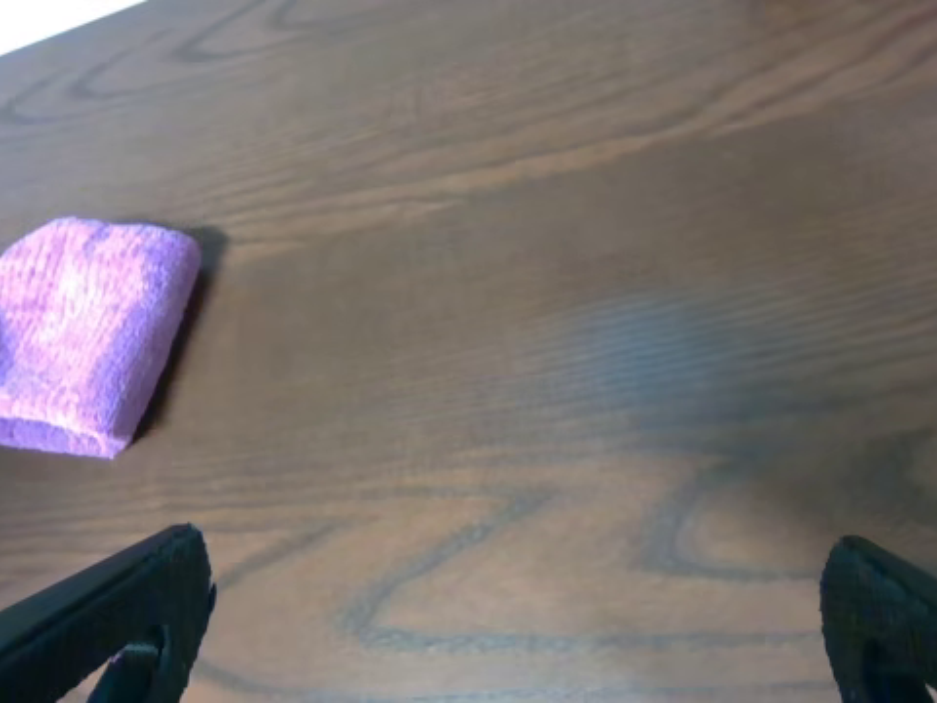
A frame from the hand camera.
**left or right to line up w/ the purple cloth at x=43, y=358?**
left

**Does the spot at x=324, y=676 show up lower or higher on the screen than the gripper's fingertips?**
lower

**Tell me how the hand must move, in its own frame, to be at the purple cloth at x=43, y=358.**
left: 277 mm / down: 88 mm / forward: 261 mm

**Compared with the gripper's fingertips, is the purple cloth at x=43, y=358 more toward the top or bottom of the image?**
top

